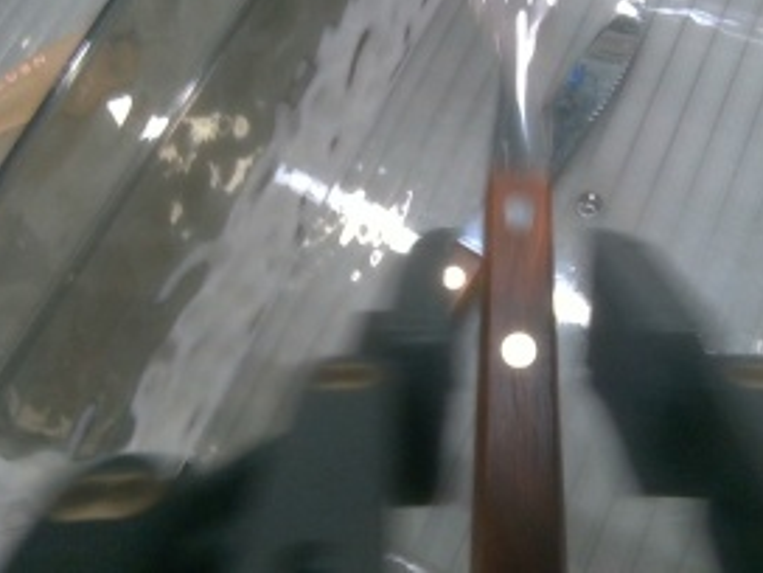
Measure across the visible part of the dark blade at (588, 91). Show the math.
Actual span: about 1.7 cm
Endpoints: (564, 79), (611, 103)
Span in pixels = sqrt((611 - 564)^2 + (103 - 79)^2) = 53 px
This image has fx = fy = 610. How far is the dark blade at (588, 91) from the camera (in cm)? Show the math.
Distance = focal length * actual span / span in pixels = 610 * 1.7 / 53 = 19.6 cm
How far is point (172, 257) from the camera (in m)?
0.13
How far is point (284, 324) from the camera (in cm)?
18.1
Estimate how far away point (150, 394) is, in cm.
14.2
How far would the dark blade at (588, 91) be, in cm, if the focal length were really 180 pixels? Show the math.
Distance = focal length * actual span / span in pixels = 180 * 1.7 / 53 = 5.8 cm
